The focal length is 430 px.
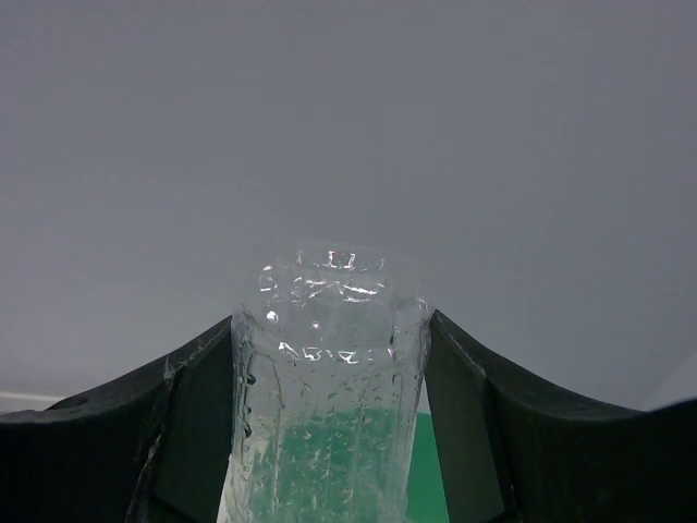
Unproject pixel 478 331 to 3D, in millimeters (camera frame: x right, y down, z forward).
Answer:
(162, 85, 546)

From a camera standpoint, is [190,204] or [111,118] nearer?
[111,118]

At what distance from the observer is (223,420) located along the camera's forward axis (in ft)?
0.391

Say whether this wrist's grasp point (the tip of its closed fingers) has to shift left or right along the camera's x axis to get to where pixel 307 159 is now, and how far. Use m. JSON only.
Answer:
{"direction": "left", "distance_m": 0.036}

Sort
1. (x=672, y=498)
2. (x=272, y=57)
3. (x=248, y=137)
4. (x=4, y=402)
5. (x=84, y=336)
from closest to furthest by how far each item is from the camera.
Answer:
(x=672, y=498) < (x=272, y=57) < (x=248, y=137) < (x=84, y=336) < (x=4, y=402)

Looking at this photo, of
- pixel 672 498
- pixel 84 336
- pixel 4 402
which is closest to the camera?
pixel 672 498

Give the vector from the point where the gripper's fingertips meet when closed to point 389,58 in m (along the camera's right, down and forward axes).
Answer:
(0.037, -0.190, 0.204)

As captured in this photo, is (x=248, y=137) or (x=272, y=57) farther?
(x=248, y=137)

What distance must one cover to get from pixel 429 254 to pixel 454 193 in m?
0.077

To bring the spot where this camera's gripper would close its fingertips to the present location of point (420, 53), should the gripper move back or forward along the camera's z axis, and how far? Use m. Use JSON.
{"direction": "forward", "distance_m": 0.202}

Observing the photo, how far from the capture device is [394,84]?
0.367 meters

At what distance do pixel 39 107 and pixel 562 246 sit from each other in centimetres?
53.2

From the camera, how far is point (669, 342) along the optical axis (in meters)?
0.540

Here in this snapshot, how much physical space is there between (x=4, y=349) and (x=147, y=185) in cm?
39.0

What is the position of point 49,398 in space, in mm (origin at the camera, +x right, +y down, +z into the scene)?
(-474, 210, 670)

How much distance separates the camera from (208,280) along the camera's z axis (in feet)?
1.682

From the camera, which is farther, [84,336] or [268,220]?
[84,336]

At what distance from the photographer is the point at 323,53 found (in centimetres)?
35.3

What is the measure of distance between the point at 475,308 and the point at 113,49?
451 millimetres

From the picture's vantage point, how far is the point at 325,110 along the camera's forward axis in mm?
383

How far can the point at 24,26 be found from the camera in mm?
348

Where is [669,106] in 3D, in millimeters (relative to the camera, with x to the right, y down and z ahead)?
(276, -137, 368)

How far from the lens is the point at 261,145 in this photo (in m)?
0.405

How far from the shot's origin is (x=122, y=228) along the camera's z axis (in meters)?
0.472

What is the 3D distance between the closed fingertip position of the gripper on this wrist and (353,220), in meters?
0.311

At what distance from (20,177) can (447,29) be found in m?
0.438

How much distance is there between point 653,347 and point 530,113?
0.371 meters
